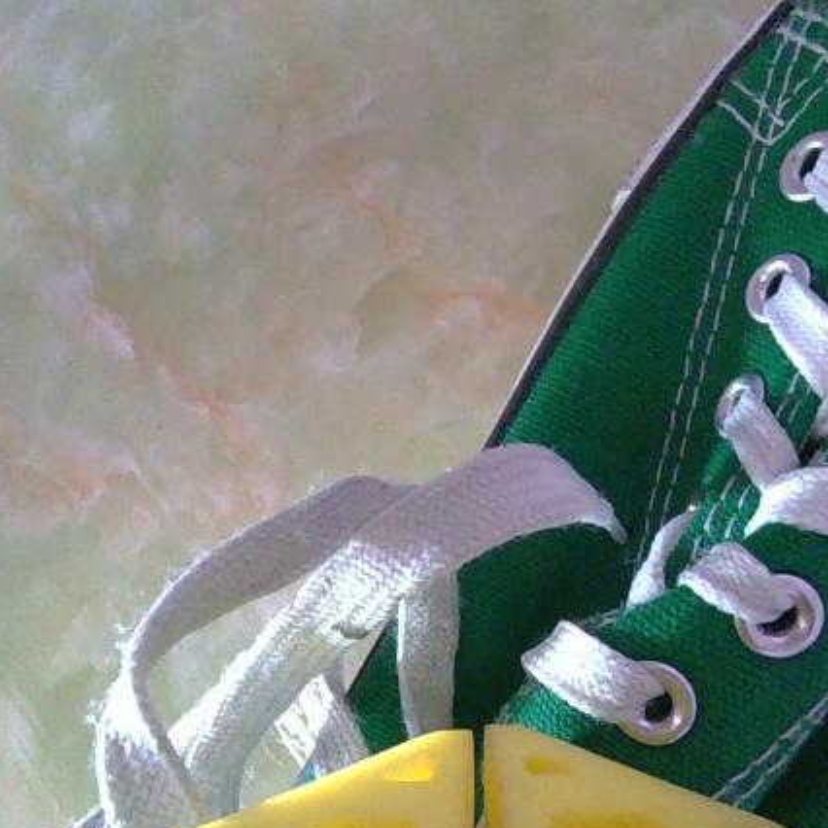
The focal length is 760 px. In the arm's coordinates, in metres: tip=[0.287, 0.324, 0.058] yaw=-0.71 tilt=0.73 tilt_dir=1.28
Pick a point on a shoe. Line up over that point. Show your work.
Shoe: at (739, 558)
Where the gripper would land: (567, 724)
Gap right in the picture ≈ 0.032 m
Gap up in the picture ≈ 0.022 m
Picture right, in the arm's axes = (cos(yaw), sin(yaw)) = (cos(-0.71), sin(-0.71)) = (0.758, -0.652)
Picture up, in the arm's axes = (-sin(yaw), cos(yaw)) = (0.652, 0.758)
Move = gap right × picture right + gap up × picture up = 0.032 × (0.758, -0.652) + 0.022 × (0.652, 0.758) = (0.039, -0.004) m
Target = tip + move = (0.287, 0.324) + (0.039, -0.004) = (0.326, 0.320) m
Length of the move = √(0.039² + (-0.004)²) = 0.039 m
Lined up before moving (within 0.02 m)? 0.039 ≥ 0.02, so no
